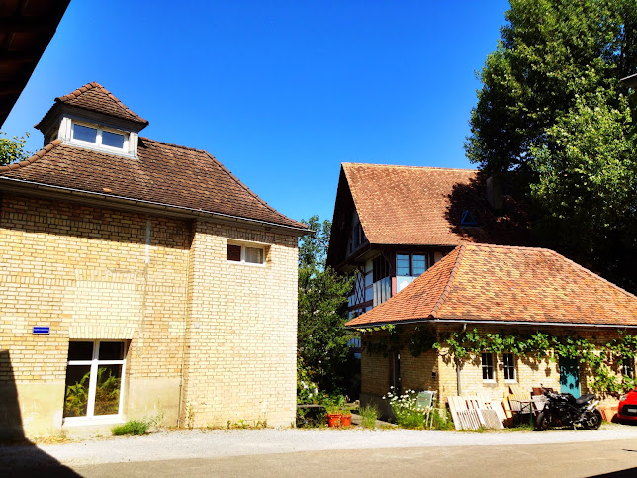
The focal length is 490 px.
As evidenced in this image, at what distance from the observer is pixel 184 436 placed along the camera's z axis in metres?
10.2

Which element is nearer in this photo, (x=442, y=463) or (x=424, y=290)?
(x=442, y=463)

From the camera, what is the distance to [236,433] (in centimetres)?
1080

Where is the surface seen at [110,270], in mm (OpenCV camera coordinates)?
(-4720, 717, 11005)

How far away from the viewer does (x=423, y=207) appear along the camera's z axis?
23.8 metres

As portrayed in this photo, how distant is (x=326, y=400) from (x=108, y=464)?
26.5 feet

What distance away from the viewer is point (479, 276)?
16.0 meters

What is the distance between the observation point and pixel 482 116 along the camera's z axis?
922 inches

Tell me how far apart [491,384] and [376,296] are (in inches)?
350

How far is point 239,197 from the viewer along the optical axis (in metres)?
13.7

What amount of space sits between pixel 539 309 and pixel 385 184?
1209 cm

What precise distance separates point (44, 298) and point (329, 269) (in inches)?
451

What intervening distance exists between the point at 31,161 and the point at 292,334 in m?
7.50

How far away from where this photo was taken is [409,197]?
80.3 feet

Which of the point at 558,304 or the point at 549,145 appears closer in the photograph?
the point at 558,304

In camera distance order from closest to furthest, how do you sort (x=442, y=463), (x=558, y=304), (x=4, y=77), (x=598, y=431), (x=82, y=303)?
(x=4, y=77) < (x=442, y=463) < (x=82, y=303) < (x=598, y=431) < (x=558, y=304)

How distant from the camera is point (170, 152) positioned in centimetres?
1424

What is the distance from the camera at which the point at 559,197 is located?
63.4 feet

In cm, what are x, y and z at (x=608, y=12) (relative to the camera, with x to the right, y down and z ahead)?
(1213, -946, 2025)

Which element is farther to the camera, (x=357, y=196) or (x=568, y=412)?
(x=357, y=196)

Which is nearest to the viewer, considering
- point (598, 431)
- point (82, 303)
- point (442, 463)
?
point (442, 463)

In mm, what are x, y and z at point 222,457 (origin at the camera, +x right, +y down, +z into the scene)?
(-1686, 3822, 8486)

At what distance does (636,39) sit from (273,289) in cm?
1923
